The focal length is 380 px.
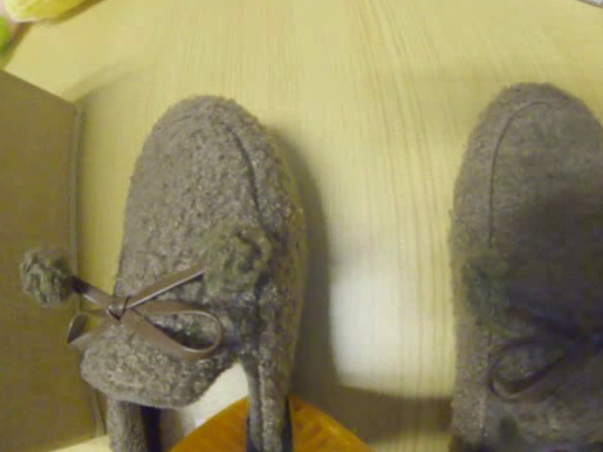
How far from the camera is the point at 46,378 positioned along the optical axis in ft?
0.55

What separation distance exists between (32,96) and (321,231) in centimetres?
22.8

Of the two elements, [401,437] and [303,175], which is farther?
[303,175]

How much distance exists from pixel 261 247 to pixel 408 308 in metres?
0.08

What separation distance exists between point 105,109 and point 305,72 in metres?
0.15

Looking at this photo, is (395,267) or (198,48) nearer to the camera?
(395,267)

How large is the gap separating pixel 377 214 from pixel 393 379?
0.09 meters

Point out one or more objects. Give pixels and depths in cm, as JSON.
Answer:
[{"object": "table", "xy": [384, 77], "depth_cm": 19.6}]

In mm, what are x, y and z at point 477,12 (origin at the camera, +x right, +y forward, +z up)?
(118, 198, 165)

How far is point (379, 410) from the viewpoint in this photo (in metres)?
0.15

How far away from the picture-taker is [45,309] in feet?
0.61

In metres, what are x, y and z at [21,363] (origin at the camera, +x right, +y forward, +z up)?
(-0.151, 0.155, -0.083)

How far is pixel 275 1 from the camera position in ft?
0.78

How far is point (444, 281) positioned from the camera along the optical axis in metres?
0.16

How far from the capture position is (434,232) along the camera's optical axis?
16.6cm

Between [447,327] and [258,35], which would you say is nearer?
[447,327]

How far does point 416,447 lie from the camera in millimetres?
141

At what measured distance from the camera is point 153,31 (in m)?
0.27
